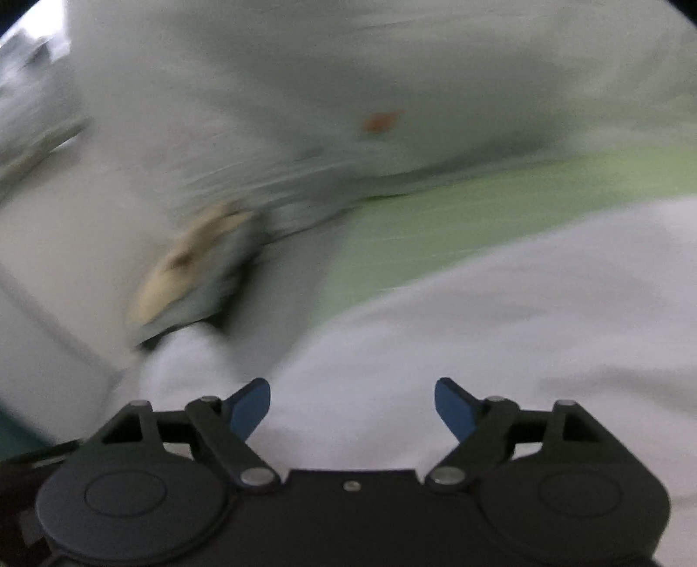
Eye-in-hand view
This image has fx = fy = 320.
> distance the green mat seen at (457, 218) and the spot at pixel (316, 181)
(Unit: cm) No need to be exact. Return JSON.
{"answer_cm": 25}
> Pick the farther one: the spot at pixel (482, 223) or the spot at pixel (453, 157). Return JSON.
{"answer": "spot at pixel (453, 157)"}
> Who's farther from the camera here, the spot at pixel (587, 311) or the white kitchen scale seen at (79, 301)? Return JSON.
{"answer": null}
